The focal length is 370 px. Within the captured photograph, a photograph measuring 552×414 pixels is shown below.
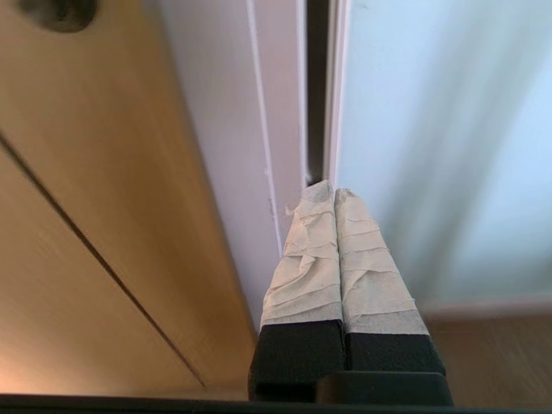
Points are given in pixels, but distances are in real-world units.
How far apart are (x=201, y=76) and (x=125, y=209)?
17.5 centimetres

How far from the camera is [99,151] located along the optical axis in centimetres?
36.9

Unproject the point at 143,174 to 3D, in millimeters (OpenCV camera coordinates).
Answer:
(-136, -34, 396)

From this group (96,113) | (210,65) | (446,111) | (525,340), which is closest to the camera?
(96,113)

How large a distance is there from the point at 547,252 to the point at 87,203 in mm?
984

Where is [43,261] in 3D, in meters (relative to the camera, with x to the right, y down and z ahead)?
(-0.298, 0.071, 0.495)

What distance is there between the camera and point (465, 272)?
924mm

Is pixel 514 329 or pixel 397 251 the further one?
pixel 514 329

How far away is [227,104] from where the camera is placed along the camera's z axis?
47.2 centimetres

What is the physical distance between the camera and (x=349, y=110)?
0.542 metres

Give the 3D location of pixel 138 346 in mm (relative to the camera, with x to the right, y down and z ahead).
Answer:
(-263, 269, 731)

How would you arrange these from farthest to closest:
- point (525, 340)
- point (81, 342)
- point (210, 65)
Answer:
1. point (525, 340)
2. point (81, 342)
3. point (210, 65)

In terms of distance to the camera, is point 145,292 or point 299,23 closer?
point 299,23

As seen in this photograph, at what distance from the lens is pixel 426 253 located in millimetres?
845

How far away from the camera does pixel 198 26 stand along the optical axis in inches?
15.56

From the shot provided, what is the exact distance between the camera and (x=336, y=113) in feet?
1.787

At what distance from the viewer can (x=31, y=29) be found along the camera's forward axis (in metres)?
0.283

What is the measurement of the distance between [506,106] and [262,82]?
37.0cm

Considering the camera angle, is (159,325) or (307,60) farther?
(159,325)

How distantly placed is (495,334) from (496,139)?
2.463 ft

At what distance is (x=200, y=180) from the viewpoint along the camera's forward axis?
0.409 meters

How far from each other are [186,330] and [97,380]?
34.4cm

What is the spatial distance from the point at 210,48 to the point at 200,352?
0.616 metres
